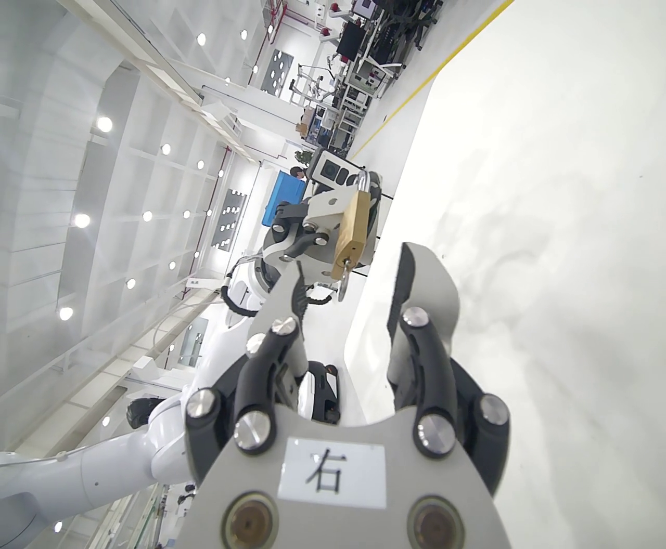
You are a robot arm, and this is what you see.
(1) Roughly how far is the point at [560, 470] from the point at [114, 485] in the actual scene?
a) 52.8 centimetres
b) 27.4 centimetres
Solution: a) 52.8 centimetres
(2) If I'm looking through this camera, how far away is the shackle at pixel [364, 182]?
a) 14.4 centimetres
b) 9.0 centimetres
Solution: a) 14.4 centimetres
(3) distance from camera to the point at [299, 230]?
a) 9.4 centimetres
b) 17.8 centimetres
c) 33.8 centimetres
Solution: b) 17.8 centimetres
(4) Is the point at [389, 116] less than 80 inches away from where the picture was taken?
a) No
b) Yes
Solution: a) No
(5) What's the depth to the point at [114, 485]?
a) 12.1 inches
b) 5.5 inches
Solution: a) 12.1 inches
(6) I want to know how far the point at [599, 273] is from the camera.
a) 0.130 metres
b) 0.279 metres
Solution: a) 0.130 metres
